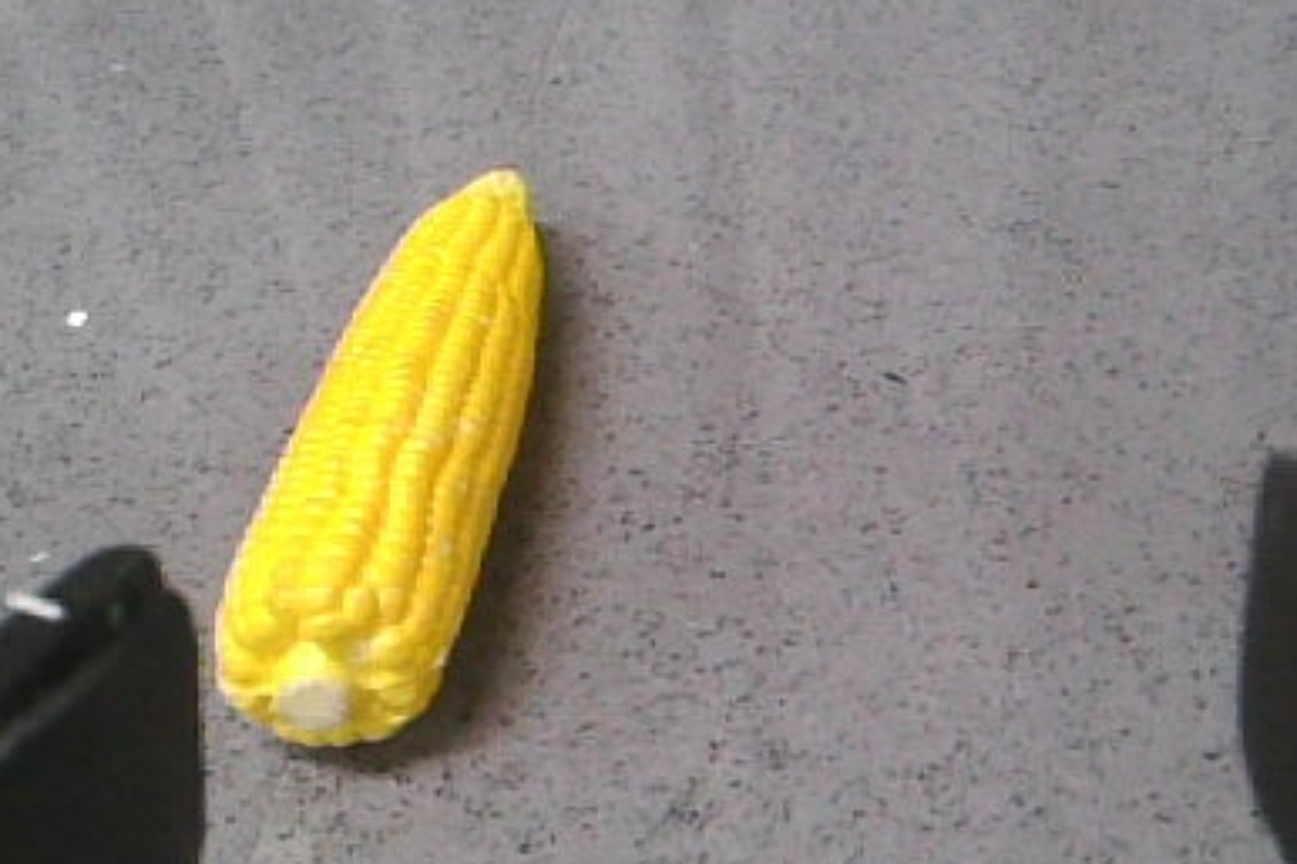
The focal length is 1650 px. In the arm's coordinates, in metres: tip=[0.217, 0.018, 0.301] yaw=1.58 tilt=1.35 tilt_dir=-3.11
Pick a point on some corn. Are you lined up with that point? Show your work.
Corn: pixel (354, 573)
Where the gripper would land if lowered vertically: below the image
Error right in the image: about -0.088 m
Error up in the image: about 0.148 m
Image right, in the arm's axes = (cos(yaw), sin(yaw)) = (cos(1.58), sin(1.58)) = (-0.009, 1.000)
Image up, in the arm's axes = (-sin(yaw), cos(yaw)) = (-1.000, -0.009)
Move = error right * image right + error up * image up = -0.088 * (-0.009, 1.000) + 0.148 * (-1.000, -0.009) = (-0.147, -0.089) m
Goal = tip + move = (0.217, 0.018) + (-0.147, -0.089) = (0.070, -0.071) m
Distance to move = sqrt((-0.147)^2 + (-0.089)^2) = 0.172 m
Lined up (within 0.02 m)? 0.172 >= 0.02, so no
